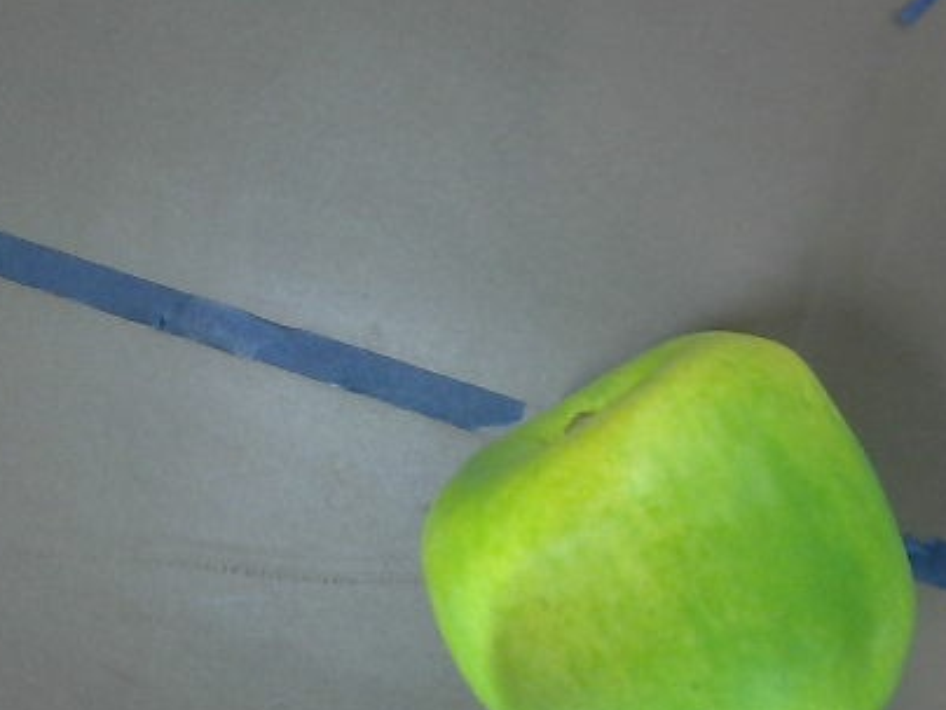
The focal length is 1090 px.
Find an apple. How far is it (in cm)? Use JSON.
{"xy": [673, 586], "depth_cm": 16.0}
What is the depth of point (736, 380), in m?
0.17
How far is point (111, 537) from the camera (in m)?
0.25
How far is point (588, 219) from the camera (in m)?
0.22
